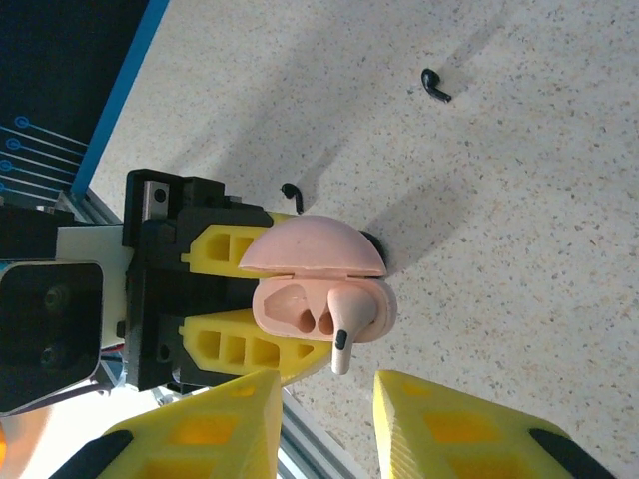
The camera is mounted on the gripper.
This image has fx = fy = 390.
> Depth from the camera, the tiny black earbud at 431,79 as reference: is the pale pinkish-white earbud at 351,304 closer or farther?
closer
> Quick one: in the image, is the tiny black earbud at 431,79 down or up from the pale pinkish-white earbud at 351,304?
up
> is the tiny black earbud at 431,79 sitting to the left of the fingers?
no
